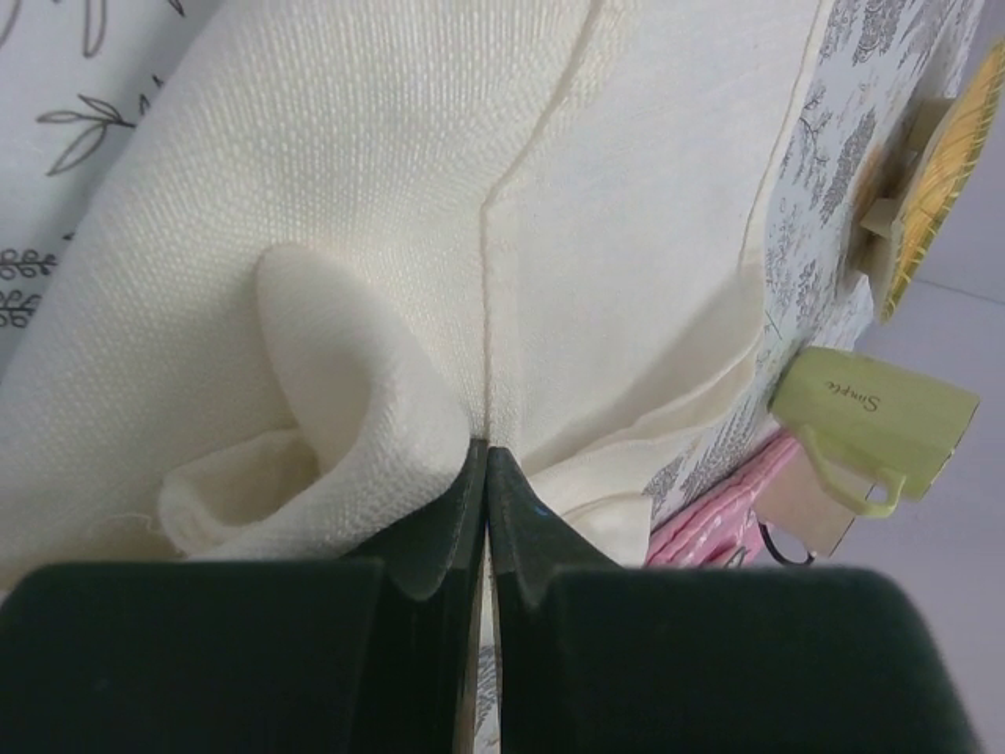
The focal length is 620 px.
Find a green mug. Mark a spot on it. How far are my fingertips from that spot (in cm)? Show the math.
Where the fingertips would meet: at (484, 457), depth: about 14.9 cm
Green mug: at (870, 417), depth: about 40.7 cm
Forward = object depth - fingertip depth = 40.7 - 14.9 = 25.8 cm
Right of the fingertips: about 25.5 cm
Down from the fingertips: about 0.5 cm
Total distance = sqrt(forward^2 + right^2 + down^2) = sqrt(25.8^2 + 25.5^2 + 0.5^2) = 36.3 cm
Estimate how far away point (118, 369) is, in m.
0.08
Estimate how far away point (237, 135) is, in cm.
7.7
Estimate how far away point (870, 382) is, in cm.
41.5
